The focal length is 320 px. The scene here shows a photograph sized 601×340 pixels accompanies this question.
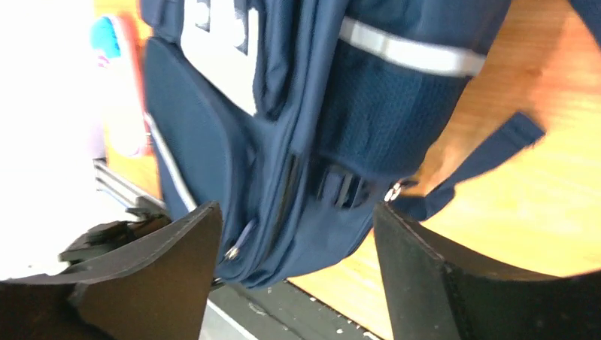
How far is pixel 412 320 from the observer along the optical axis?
3.79 inches

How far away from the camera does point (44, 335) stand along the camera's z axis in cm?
5.1

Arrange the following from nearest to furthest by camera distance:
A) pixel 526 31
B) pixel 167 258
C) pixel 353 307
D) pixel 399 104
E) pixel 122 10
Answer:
pixel 167 258
pixel 399 104
pixel 526 31
pixel 353 307
pixel 122 10

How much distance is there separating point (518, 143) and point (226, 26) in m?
0.209

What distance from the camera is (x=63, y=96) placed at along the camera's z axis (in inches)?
24.72

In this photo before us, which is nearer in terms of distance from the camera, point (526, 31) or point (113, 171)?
point (526, 31)

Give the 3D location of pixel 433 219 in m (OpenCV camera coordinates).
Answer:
(0.109, 0.040, 0.265)

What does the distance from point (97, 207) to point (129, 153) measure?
1.085 ft

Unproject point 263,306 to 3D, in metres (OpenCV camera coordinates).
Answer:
(-0.049, 0.180, 0.423)

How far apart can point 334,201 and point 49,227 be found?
0.738m

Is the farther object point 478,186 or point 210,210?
point 478,186

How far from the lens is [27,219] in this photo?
0.646 m

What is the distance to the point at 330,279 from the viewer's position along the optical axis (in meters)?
0.347

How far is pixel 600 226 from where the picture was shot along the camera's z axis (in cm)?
20.0

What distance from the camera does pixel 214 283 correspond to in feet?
1.567

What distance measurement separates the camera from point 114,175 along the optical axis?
659 millimetres

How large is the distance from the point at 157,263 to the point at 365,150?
0.396 ft
